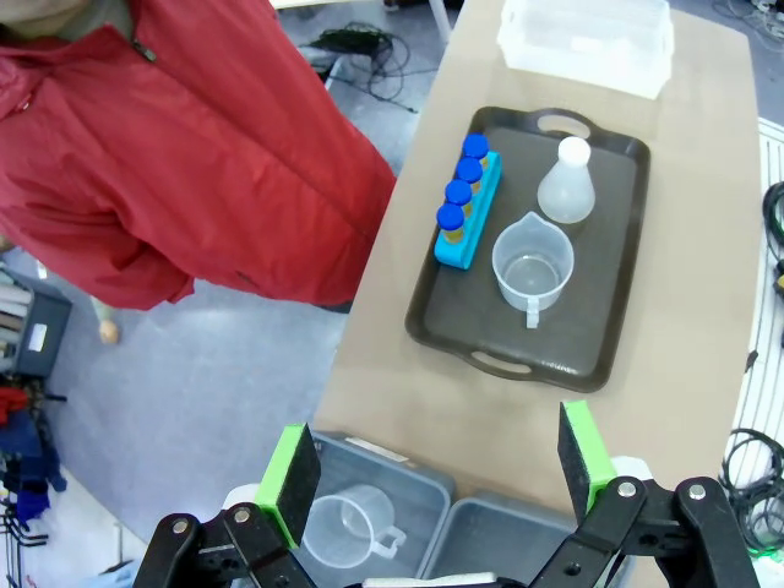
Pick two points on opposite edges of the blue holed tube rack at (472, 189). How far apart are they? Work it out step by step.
True size ~ 17.2 cm
Edges: (445, 264), (487, 142)
Size in the image = sqrt((487 - 445)**2 + (264 - 142)**2) = 129 px
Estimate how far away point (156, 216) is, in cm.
45.7
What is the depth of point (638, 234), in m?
0.550
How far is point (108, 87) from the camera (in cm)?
35.2
